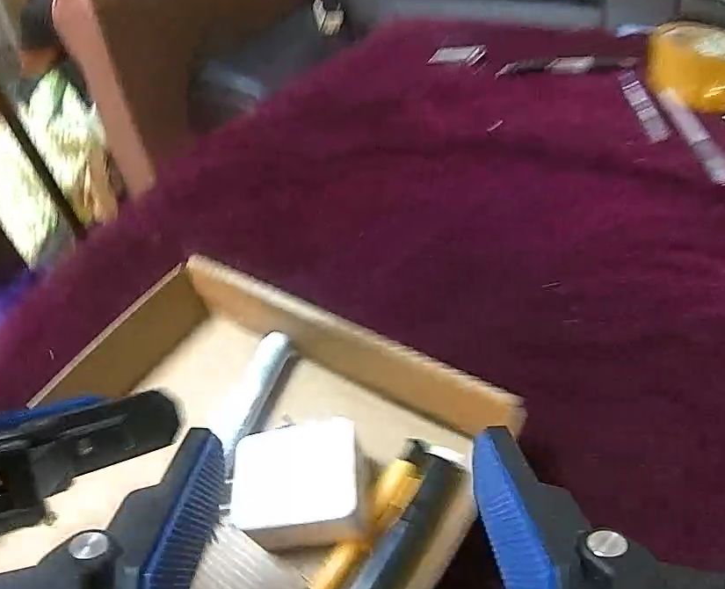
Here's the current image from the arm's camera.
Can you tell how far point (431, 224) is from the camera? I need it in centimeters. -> 34.1
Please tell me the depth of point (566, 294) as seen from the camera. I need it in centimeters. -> 28.0
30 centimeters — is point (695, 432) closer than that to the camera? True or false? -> True
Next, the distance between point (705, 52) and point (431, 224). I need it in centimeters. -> 31.1
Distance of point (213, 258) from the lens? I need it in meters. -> 0.355
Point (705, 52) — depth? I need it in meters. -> 0.373
